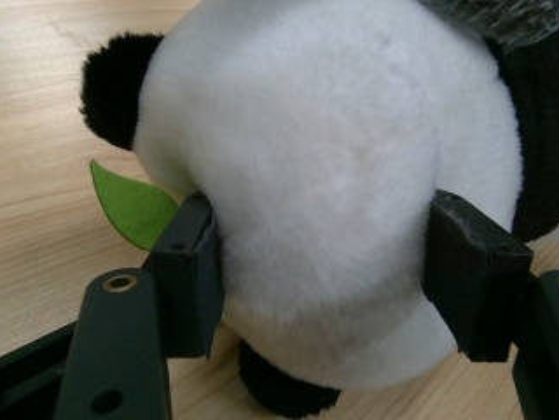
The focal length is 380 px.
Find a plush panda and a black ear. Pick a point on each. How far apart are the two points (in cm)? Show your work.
Plush panda: pixel (310, 109), depth ≈ 7.7 cm
Black ear: pixel (114, 67), depth ≈ 9.8 cm
Offset across the image ≈ 5.2 cm
Depth offset = 9.8 - 7.7 = 2.1 cm
Total distance = sqrt(offset across the image^2 + depth offset^2) = sqrt(5.2^2 + 2.1^2) = 5.6 cm
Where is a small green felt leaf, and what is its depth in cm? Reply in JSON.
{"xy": [140, 209], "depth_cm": 10.2}
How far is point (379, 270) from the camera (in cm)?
8.2
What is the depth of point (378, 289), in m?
0.083
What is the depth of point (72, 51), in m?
0.212
